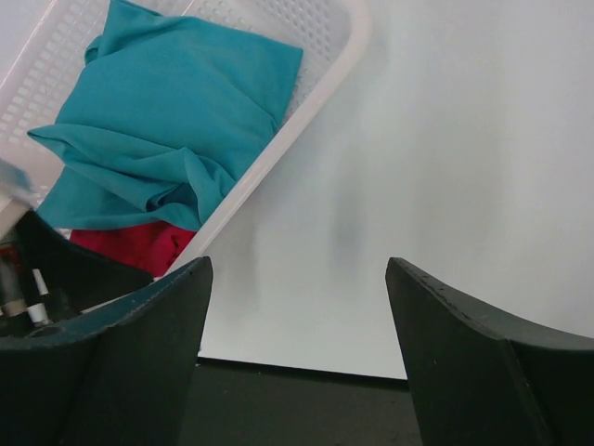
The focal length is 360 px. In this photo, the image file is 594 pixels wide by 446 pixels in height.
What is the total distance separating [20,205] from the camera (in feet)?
0.61

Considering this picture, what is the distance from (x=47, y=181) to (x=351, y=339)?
1.340 ft

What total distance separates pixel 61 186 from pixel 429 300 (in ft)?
1.19

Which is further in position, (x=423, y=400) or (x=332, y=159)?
(x=332, y=159)

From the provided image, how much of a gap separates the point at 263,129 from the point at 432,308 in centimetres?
27.1

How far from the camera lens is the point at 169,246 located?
0.32m

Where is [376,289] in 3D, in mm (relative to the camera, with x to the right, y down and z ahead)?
(72, 62, 351)

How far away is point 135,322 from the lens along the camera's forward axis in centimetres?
8.5

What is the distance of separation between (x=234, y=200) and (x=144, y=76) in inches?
6.28

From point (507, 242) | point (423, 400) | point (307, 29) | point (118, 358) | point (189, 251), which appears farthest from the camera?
point (307, 29)

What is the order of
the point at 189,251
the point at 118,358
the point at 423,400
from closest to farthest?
1. the point at 118,358
2. the point at 423,400
3. the point at 189,251

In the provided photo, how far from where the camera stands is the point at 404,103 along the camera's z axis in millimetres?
343

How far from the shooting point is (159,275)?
0.33 metres

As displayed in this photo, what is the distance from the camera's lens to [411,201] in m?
0.34

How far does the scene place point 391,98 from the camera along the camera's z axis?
346 millimetres

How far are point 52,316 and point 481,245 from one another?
32.3 cm

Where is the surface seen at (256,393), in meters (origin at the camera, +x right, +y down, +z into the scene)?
(-0.047, 0.177, 0.381)

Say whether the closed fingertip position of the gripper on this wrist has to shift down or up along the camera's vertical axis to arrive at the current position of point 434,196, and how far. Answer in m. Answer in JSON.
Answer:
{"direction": "up", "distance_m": 0.044}

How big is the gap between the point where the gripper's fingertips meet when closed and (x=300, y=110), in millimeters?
148

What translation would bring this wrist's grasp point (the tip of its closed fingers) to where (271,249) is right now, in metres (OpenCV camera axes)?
(-0.030, 0.008, 0.228)

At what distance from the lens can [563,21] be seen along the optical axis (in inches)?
12.17

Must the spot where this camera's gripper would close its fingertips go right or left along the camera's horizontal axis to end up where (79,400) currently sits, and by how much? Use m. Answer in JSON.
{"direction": "left", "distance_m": 0.038}

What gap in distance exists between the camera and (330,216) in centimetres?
36.1

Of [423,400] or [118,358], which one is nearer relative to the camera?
[118,358]

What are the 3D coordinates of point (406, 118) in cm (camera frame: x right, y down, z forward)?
(9.9, -10.1, 34.3)

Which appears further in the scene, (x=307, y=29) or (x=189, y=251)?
(x=307, y=29)

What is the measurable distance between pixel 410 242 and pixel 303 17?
0.25 meters
